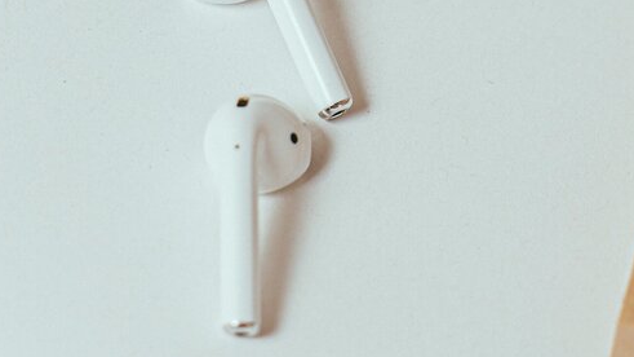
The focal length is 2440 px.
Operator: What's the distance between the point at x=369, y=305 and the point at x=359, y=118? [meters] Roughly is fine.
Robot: Roughly 0.03 m in a straight line.
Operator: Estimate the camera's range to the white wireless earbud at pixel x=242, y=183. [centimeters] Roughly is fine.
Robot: Roughly 37 cm.
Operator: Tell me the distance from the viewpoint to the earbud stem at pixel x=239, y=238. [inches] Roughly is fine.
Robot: 14 in, roughly.
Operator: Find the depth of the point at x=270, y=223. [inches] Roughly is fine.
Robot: Maybe 15 in.
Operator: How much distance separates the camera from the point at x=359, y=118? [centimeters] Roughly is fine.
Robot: It's roughly 38 cm from the lens.
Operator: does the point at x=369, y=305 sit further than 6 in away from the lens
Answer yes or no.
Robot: Yes
